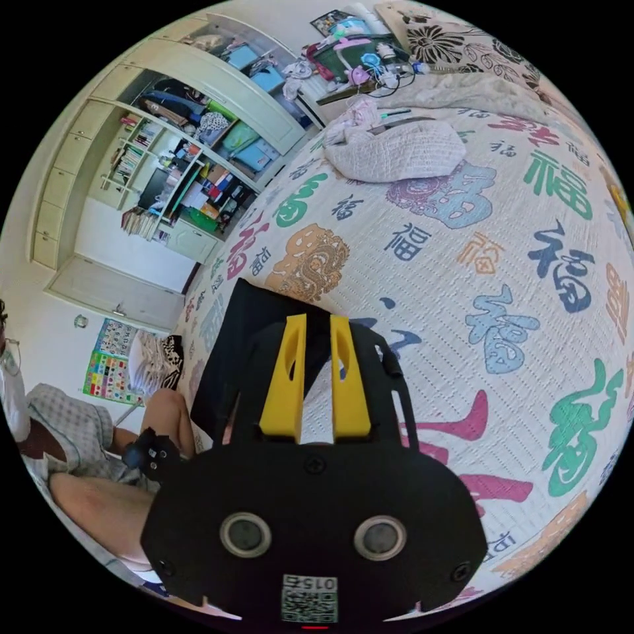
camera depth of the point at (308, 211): 33 cm
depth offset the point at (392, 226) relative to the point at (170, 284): -201 cm
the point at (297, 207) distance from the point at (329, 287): 24 cm
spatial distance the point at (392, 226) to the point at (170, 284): 311 cm
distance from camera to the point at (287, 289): 29 cm
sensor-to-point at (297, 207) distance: 35 cm
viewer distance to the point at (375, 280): 21 cm
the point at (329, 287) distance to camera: 24 cm
